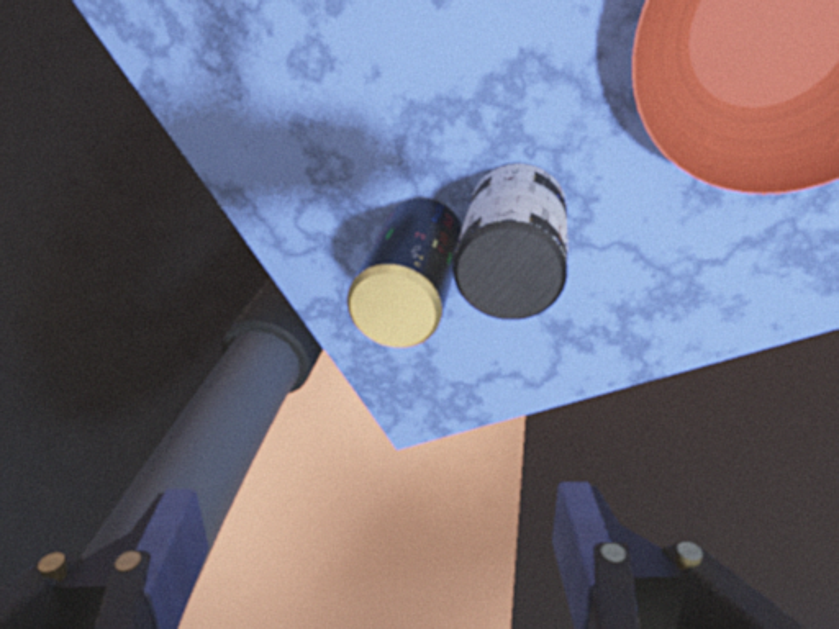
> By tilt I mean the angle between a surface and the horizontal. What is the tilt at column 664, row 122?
around 58 degrees
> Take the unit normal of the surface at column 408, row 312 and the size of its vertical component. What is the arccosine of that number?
around 0 degrees
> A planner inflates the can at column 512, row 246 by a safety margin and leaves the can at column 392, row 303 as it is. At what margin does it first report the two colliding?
around 10 mm
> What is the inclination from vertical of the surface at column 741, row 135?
around 47 degrees
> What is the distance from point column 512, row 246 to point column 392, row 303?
around 87 mm
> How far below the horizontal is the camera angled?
around 55 degrees
